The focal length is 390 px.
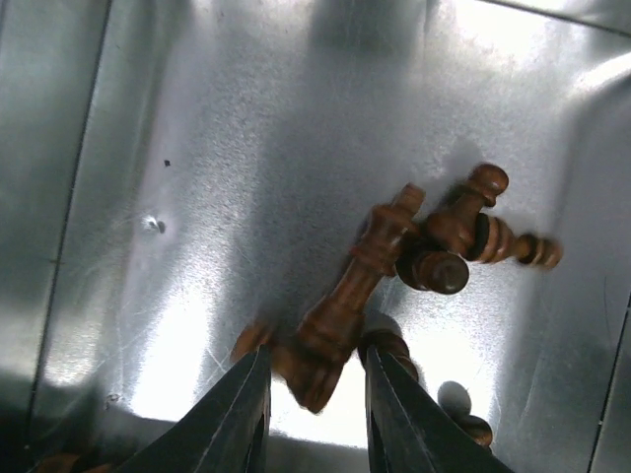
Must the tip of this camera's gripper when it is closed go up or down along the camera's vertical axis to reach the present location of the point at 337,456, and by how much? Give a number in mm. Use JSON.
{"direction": "down", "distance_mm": 38}

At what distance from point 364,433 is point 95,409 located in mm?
86

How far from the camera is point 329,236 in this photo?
12.3 centimetres

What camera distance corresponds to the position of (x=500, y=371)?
126mm

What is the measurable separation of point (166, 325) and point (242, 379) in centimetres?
5.9

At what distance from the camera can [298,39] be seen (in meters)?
0.121

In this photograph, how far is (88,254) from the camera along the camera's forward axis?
4.74 inches

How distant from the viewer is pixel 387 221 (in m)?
0.111

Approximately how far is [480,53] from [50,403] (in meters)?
0.176

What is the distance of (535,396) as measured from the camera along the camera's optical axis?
0.414 feet

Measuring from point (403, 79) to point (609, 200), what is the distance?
0.257 feet

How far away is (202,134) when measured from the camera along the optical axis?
12.1cm

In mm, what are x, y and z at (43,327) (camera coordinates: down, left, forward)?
(28, 85, 120)

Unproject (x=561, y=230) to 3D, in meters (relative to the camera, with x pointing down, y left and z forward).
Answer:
(-0.003, -0.080, 0.125)

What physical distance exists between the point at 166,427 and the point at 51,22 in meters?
0.131

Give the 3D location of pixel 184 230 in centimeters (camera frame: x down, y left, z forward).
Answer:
(-0.3, 4.1, 12.2)

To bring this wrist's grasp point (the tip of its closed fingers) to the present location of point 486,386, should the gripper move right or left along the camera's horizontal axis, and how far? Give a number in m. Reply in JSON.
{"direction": "right", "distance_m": 0.055}

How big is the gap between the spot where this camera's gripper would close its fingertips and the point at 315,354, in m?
0.013

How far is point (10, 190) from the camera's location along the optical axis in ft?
0.388

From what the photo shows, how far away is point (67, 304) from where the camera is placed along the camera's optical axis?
120mm

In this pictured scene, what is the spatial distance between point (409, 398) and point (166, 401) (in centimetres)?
8.9

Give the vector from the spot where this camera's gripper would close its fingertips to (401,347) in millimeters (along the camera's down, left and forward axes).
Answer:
(1, -26, 25)

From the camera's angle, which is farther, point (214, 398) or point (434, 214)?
point (434, 214)

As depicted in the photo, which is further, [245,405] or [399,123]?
[399,123]
